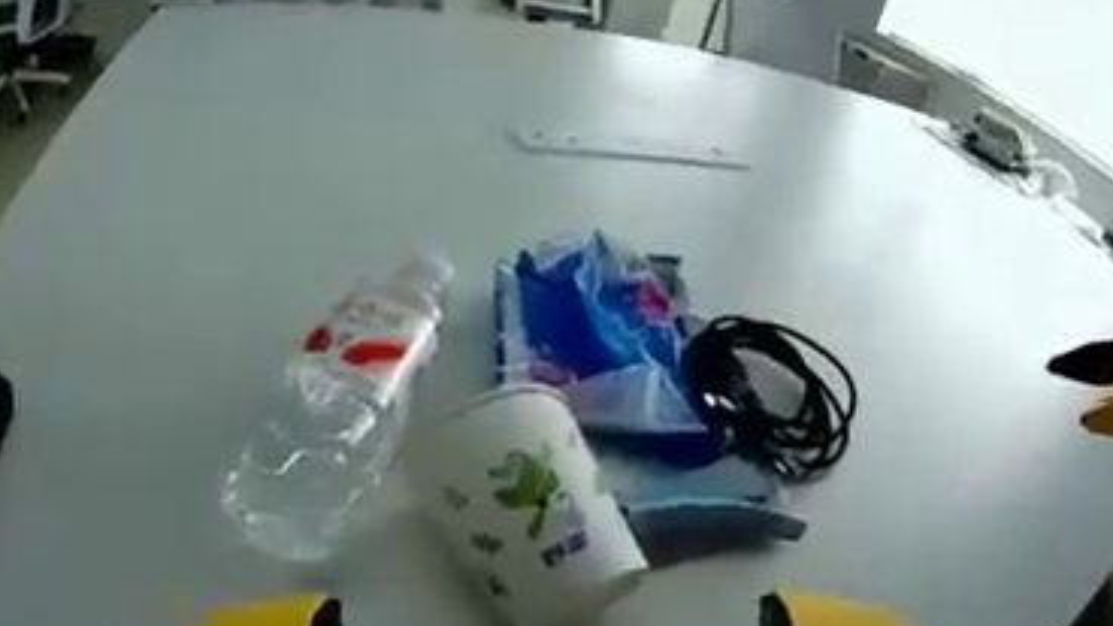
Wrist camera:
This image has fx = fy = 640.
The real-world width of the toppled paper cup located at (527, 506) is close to 0.061 m.
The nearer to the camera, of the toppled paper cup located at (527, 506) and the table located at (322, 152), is the toppled paper cup.
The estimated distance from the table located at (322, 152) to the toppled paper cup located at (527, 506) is 0.397 m.
